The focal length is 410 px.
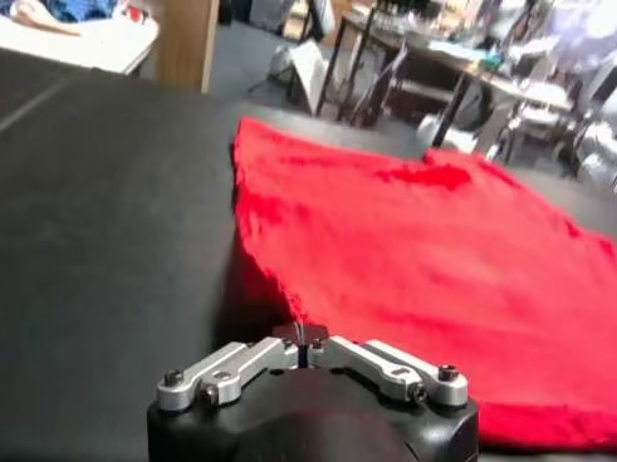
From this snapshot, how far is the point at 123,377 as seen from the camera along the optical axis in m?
0.229

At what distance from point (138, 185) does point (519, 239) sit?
443 mm

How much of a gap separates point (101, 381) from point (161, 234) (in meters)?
0.144

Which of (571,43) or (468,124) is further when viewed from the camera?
(468,124)

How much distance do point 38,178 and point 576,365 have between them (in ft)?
1.605

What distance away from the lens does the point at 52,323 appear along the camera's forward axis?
0.796 feet

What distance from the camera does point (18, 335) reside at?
0.749 feet

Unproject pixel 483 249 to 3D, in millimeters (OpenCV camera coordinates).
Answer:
(193, 20, 469)

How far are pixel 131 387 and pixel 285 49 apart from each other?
4057 millimetres

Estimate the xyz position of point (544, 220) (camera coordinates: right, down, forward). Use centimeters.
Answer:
(32.3, -1.5, 58.3)

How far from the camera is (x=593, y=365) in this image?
359mm

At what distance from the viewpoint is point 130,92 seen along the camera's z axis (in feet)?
1.874

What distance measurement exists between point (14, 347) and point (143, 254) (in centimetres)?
11.2

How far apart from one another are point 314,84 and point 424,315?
10.590 feet

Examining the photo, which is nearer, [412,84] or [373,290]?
[373,290]

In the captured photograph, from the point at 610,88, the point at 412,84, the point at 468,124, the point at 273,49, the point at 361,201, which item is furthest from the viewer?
the point at 273,49

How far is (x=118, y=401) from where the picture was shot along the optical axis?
0.217m

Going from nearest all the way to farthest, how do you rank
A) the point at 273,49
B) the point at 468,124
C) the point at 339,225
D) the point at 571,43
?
the point at 339,225 → the point at 571,43 → the point at 468,124 → the point at 273,49

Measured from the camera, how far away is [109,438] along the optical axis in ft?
0.658

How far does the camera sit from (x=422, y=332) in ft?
1.052

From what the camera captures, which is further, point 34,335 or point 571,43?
point 571,43

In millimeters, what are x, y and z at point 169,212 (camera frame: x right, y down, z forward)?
(-128, -17, 371)

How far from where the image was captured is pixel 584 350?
0.371 meters
